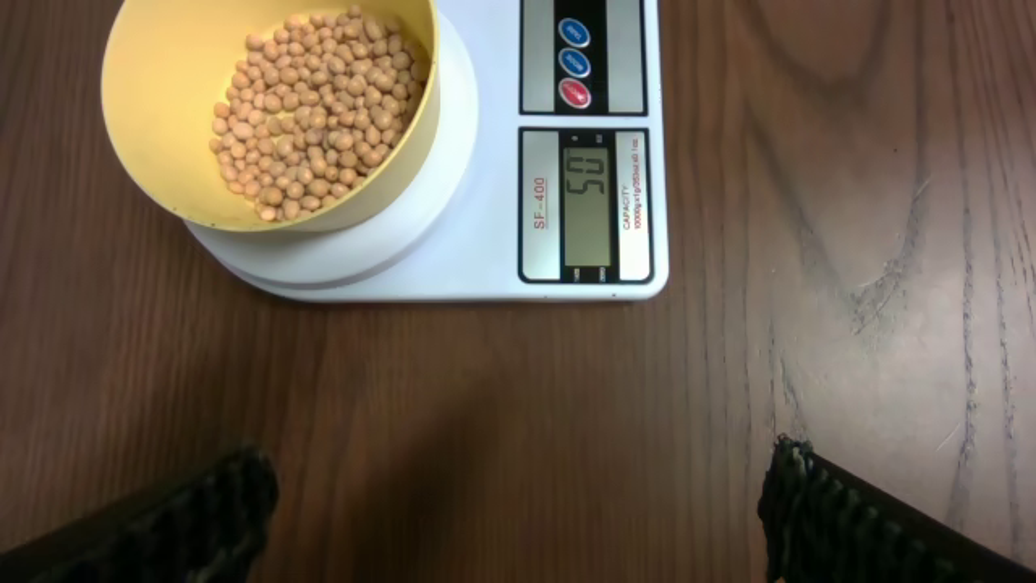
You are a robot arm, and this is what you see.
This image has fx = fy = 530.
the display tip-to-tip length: 0.05 meters
